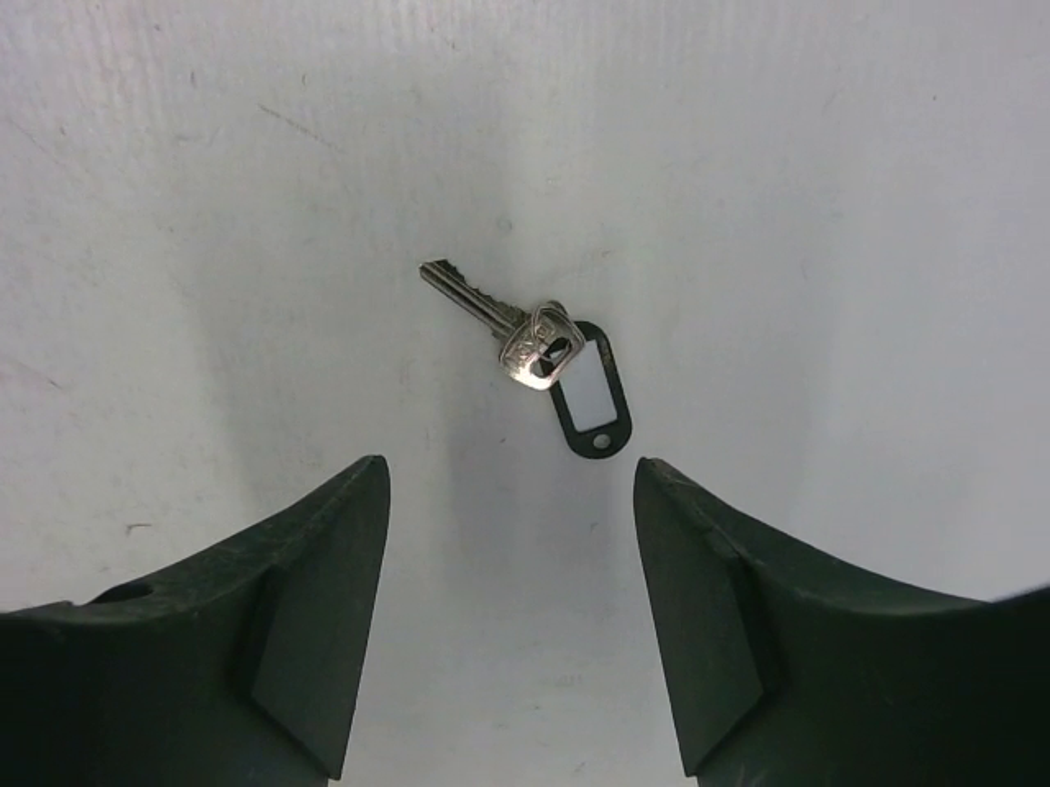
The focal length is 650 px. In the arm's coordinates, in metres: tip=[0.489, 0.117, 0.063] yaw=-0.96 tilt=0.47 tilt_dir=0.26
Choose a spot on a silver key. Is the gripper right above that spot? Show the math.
Silver key: at (542, 340)
Spot straight below the gripper: (480, 378)
Gap right in the picture ≈ 0.019 m
Gap up in the picture ≈ 0.013 m
Picture right, in the arm's axes = (cos(yaw), sin(yaw)) = (cos(-0.96), sin(-0.96)) = (0.574, -0.819)
Picture up, in the arm's axes = (-sin(yaw), cos(yaw)) = (0.819, 0.574)
Move = gap right × picture right + gap up × picture up = 0.019 × (0.574, -0.819) + 0.013 × (0.819, 0.574) = (0.022, -0.008) m
Goal = tip + move = (0.489, 0.117) + (0.022, -0.008) = (0.511, 0.109) m
Length of the move = √(0.022² + (-0.008)²) = 0.023 m
Lined up (within 0.02 m)? 0.023 ≥ 0.02, so no
